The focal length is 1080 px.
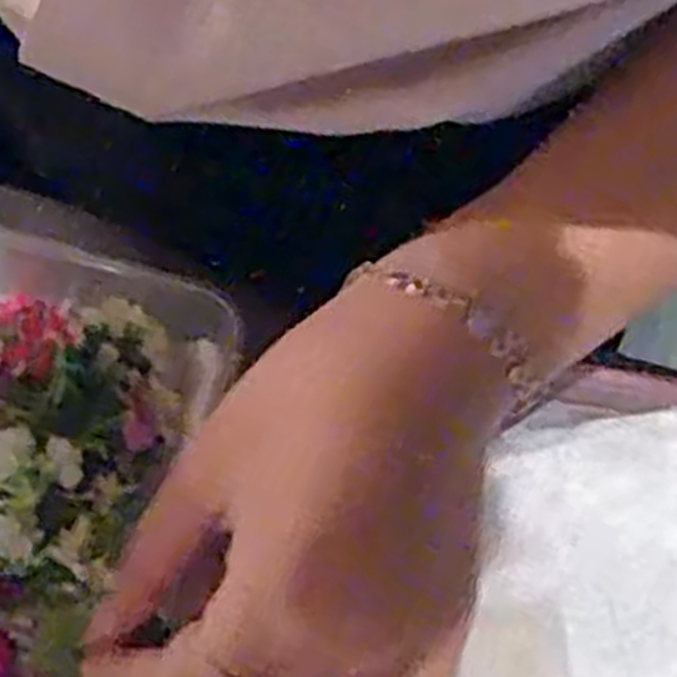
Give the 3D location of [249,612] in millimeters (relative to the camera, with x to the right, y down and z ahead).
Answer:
(-21, 65, 259)

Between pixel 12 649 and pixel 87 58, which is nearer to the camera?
pixel 87 58

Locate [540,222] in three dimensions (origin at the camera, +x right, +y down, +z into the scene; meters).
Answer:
(0.052, -0.030, 0.287)

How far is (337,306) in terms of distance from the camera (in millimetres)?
290

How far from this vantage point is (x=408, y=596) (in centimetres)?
27.3

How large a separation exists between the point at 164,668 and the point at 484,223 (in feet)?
0.456

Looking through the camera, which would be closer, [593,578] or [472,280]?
[472,280]

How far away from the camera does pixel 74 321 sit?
379 millimetres

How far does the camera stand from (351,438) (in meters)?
0.270

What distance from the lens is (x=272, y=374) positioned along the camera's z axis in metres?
0.289

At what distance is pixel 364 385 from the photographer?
10.86 inches

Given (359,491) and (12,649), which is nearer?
(359,491)

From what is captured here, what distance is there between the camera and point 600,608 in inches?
13.14

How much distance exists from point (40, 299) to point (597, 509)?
0.665ft

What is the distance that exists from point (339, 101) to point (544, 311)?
0.248ft

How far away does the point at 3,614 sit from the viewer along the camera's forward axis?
14.01 inches

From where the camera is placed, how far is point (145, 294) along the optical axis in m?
0.380

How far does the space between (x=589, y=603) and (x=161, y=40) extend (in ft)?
0.667

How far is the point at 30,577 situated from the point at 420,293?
173 mm

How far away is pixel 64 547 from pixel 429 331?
160 millimetres

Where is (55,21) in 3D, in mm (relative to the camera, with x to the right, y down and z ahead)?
(-72, -81, 265)
